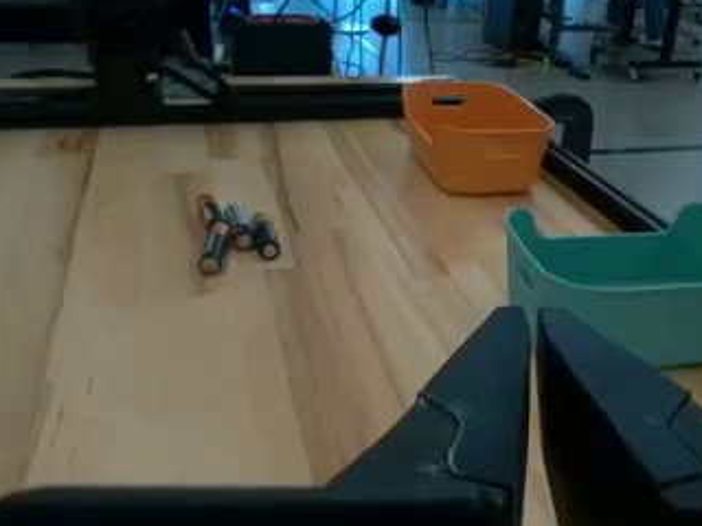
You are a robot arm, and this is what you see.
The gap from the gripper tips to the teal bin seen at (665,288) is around twenty-four centimetres.
